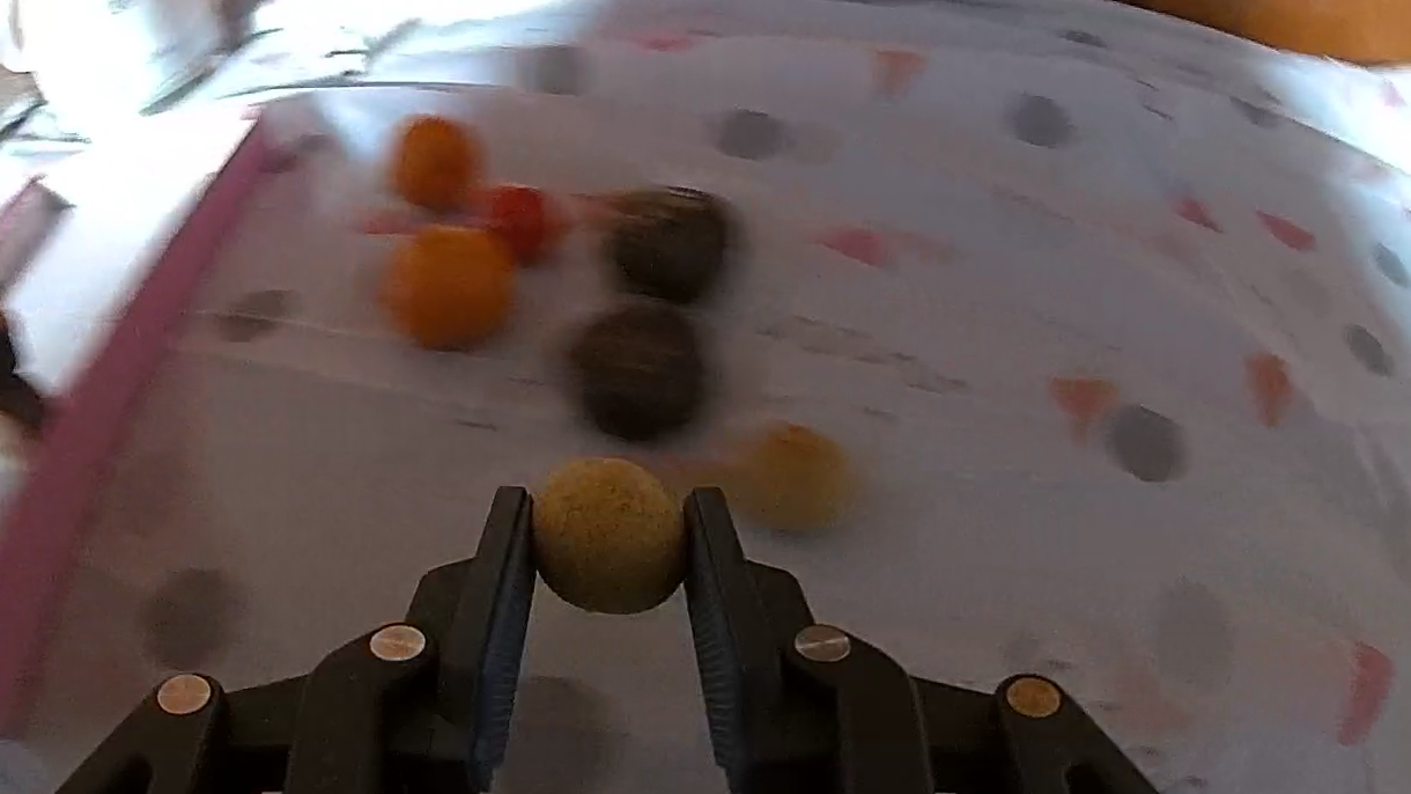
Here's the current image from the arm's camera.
(1) Which direction, right or left, would the white kettle need to go to end up on the other side of the small red fruit near (x=516, y=212) as seen by the camera?
Solution: right
(2) Between the claim that the small red fruit near (x=516, y=212) is further left than the white kettle and the claim that the white kettle is further left than the small red fruit near (x=516, y=212), which is correct, the second claim or the first claim?
Solution: the second claim
(3) If you ran a tape measure from the lens to each object, which of the white kettle or the round yellow fruit near (x=606, y=524) would give the larger reading?
Solution: the white kettle
